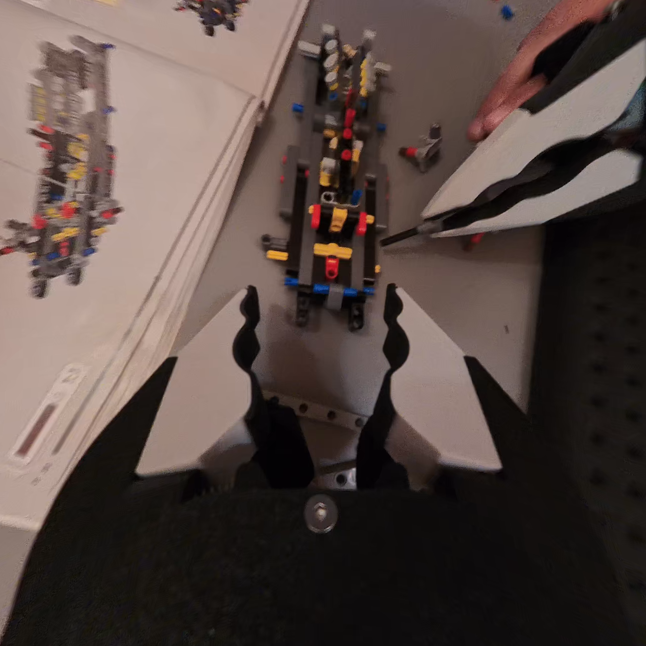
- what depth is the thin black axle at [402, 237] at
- 17.7 centimetres
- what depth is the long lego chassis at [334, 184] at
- 17.8 centimetres
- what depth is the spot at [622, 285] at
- 18.9 centimetres
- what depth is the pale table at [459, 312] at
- 18.9 centimetres
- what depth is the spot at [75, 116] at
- 16.3 centimetres
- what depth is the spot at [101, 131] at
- 16.6 centimetres
